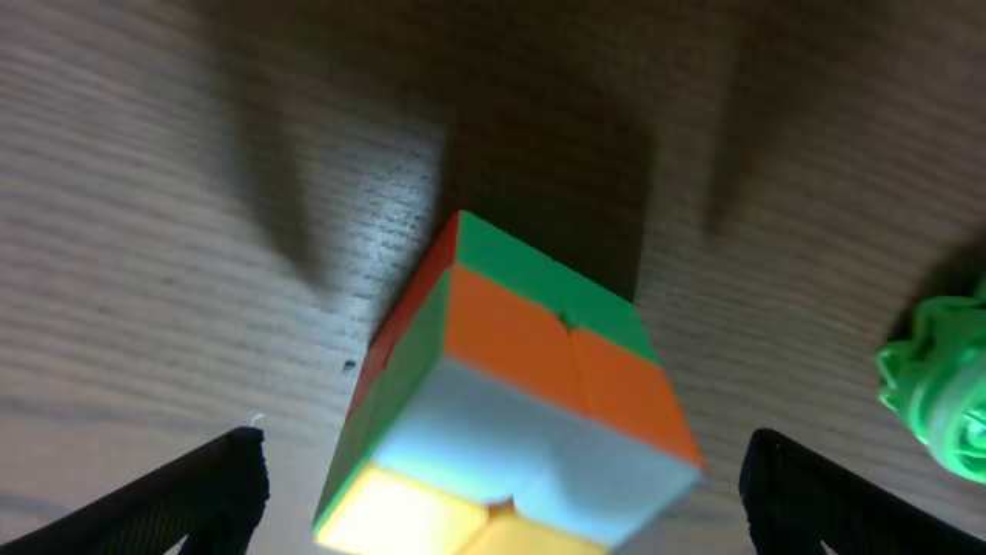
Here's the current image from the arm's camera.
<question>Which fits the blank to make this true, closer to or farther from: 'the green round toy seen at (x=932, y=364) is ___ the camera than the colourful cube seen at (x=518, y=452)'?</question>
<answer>Farther from</answer>
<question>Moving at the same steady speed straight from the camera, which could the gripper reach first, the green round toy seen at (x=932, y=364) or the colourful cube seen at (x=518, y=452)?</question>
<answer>The colourful cube</answer>
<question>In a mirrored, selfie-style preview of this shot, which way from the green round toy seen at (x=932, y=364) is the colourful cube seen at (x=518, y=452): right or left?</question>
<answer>Right</answer>
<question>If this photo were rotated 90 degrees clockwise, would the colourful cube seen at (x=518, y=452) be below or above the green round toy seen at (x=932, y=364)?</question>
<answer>Above</answer>
